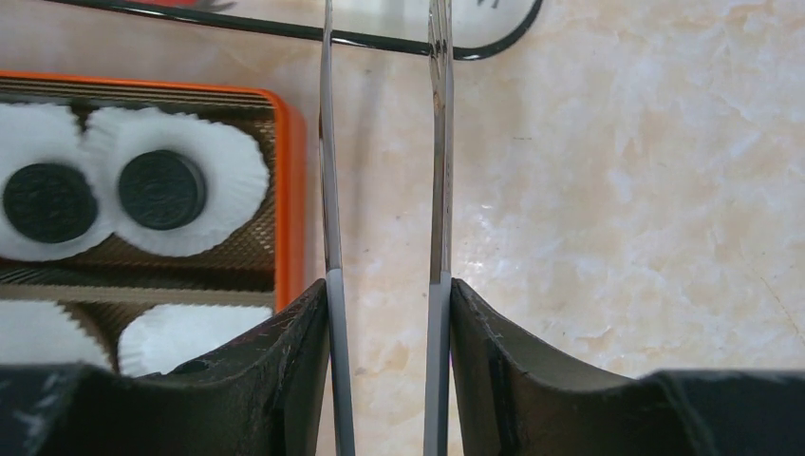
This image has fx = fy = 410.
**Question:** What's the black cookie at <160, 184>'s width? [centimetres] A rough figure will do. Reply in plain English.
**Answer:** roughly 5 cm

